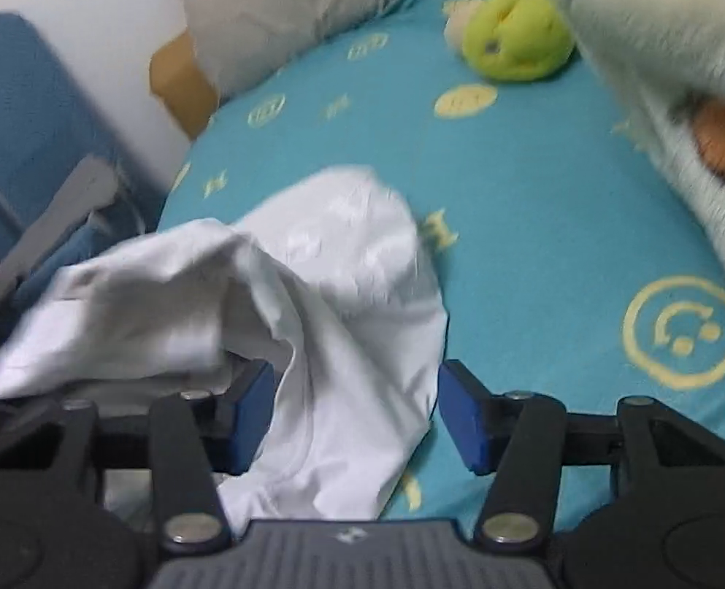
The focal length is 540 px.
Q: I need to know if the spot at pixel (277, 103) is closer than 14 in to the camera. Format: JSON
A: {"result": false}
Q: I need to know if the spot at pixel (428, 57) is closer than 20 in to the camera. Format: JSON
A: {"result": false}
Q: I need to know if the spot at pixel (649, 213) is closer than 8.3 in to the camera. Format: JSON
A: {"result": false}
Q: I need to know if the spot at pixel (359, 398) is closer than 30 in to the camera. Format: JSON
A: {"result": true}
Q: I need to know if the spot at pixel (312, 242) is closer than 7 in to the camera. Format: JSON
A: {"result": false}
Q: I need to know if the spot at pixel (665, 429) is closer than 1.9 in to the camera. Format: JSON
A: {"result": false}
